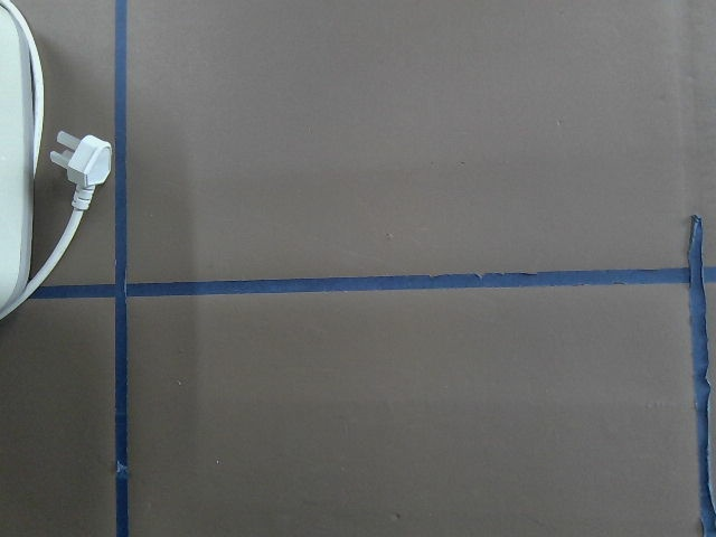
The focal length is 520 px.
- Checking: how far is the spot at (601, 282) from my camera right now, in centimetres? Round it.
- 34 centimetres
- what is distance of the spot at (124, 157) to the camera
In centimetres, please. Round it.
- 40 centimetres
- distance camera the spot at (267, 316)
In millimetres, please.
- 376 millimetres
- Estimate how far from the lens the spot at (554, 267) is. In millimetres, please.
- 344 millimetres
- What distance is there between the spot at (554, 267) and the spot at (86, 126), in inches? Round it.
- 14 inches
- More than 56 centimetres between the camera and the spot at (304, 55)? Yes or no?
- no
